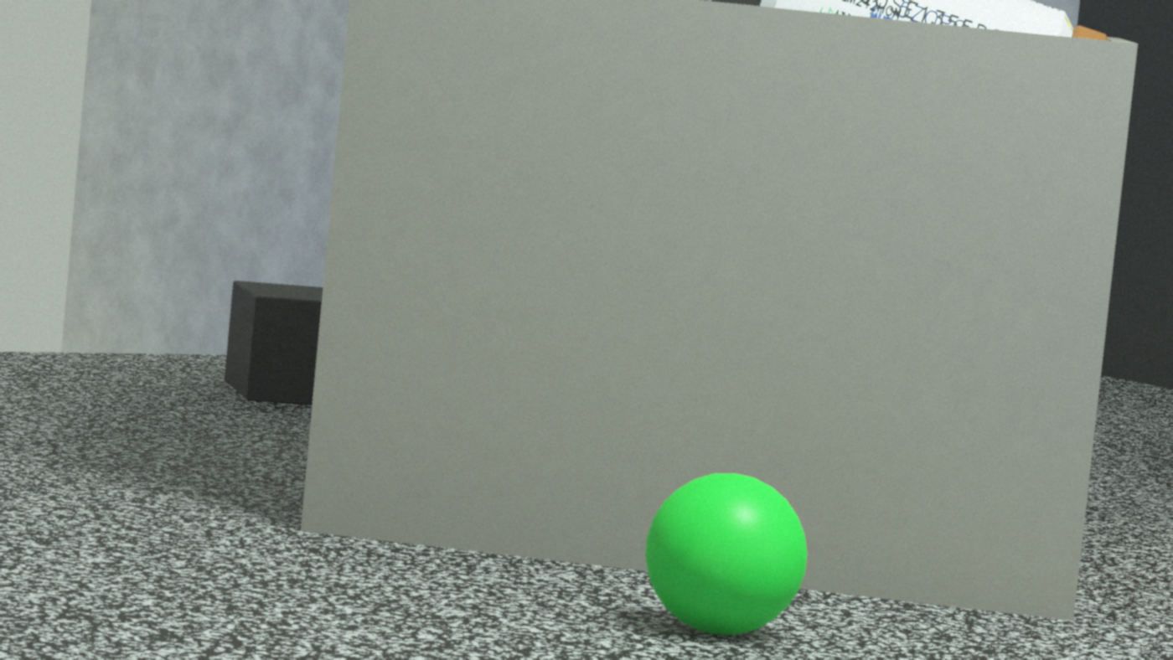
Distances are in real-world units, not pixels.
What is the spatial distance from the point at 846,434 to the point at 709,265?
0.083 meters

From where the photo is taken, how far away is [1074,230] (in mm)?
1437

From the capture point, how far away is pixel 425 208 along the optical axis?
146.6 centimetres

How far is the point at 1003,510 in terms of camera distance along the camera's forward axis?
1.449 m

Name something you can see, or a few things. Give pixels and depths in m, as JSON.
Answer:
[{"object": "ball", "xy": [726, 554], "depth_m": 1.311}]

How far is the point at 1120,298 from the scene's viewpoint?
2.456 metres

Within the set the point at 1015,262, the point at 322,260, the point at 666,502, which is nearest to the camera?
the point at 666,502

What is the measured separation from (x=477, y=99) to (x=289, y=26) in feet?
17.053

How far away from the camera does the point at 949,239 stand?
144.3cm

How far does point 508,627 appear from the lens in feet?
4.306

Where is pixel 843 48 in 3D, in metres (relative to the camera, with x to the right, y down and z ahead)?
(0.097, -0.107, 1.442)

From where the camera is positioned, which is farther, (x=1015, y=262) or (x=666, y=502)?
(x=1015, y=262)

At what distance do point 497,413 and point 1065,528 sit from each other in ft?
0.727

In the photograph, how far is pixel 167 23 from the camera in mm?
6836

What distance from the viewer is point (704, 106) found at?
57.10 inches

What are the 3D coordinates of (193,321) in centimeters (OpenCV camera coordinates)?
(-70.1, -1.6, 679.1)

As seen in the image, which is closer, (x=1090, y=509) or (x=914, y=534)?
(x=914, y=534)

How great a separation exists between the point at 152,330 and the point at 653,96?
5474 mm
